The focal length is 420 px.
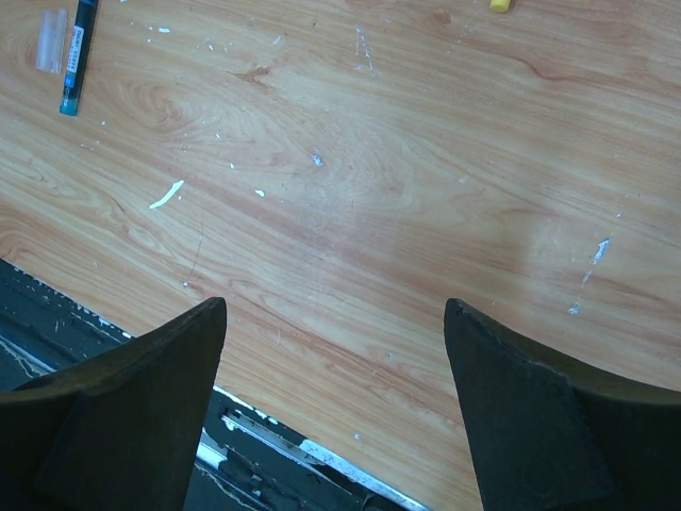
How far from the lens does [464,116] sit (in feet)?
0.710

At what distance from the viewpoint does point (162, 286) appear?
0.292 meters

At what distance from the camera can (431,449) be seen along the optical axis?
0.802ft

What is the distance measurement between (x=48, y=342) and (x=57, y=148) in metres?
0.156

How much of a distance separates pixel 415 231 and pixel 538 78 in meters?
0.098

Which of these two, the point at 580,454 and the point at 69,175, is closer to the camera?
the point at 580,454

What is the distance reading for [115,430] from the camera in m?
0.076

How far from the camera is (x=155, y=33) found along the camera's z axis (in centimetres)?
26.9

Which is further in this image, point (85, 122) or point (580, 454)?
point (85, 122)

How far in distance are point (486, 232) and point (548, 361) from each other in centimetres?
13.9

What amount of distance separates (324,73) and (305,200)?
7.3 cm

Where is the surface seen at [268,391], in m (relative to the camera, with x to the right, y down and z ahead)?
(-0.046, 0.092, 0.275)

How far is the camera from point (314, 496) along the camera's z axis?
10.81 inches

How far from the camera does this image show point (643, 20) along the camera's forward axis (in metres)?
0.188

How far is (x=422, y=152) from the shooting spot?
0.740 ft

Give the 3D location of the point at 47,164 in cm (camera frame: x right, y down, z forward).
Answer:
(-22.2, -6.7, 31.2)

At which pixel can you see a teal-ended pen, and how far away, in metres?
(78, 49), 0.282 metres

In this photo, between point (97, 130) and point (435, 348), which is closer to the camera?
point (435, 348)

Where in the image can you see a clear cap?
(50, 53)
